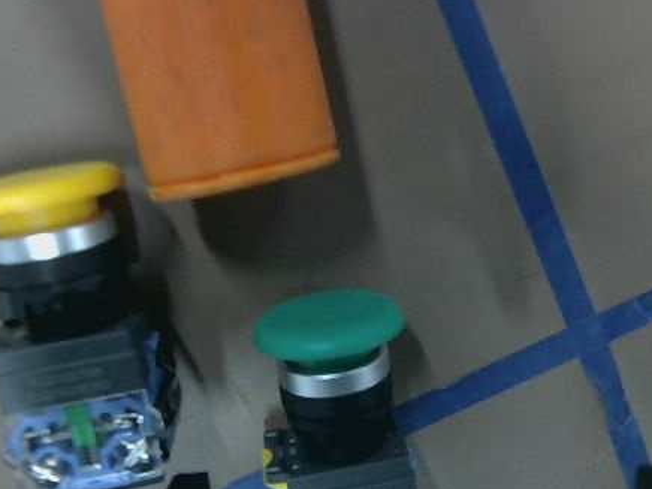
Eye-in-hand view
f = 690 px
is the green button at 335,391 further away than 20 cm from cam
Write 1 for yes and 0 for no.
0

Find which of the yellow button at 54,308 and point 494,205 lies farther from the camera. Tell me briefly.
Farther: point 494,205

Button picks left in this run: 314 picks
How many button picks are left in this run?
314 picks

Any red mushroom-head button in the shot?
No, there's no red button in view.

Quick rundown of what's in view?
Two mushroom-head push buttons, one yellow and one green, sit on a grey-brown surface with an orange cylindrical object near the top. Blue strips that look like tape cross on the right side of the surface.

Give an estimate of the distance between point 616,0 and the yellow button at 54,308. Measure in centimetres. Answer in a sentence.
My estimate is 17.1 cm.

I'm checking: point 616,0 further than 9 cm from the camera? Write 1 for yes and 0 for no.
1

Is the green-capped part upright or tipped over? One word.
Upright

